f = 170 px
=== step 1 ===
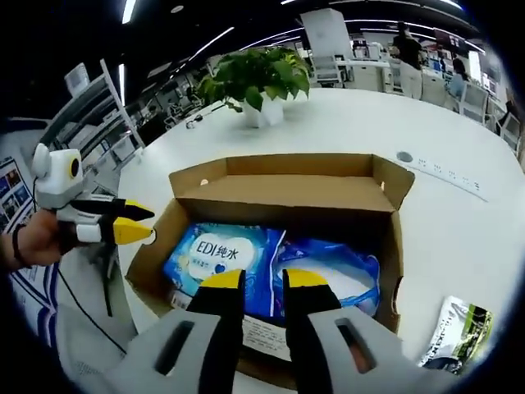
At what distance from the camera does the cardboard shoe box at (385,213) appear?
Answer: 0.126 m
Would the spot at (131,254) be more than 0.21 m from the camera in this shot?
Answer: yes
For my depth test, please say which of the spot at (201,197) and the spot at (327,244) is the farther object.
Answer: the spot at (201,197)
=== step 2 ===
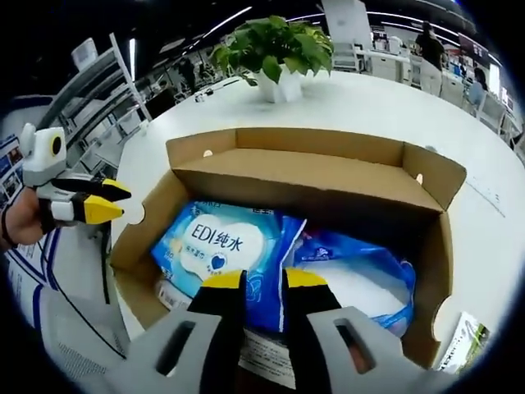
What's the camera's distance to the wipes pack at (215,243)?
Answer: 0.169 m
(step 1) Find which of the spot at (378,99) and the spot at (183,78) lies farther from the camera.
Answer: the spot at (183,78)
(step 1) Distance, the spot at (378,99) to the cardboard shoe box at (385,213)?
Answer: 0.705 m
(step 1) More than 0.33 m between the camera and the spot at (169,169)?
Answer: yes
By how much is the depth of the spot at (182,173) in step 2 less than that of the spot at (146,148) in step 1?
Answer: 0.980 m
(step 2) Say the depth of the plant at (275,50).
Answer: 0.333 m
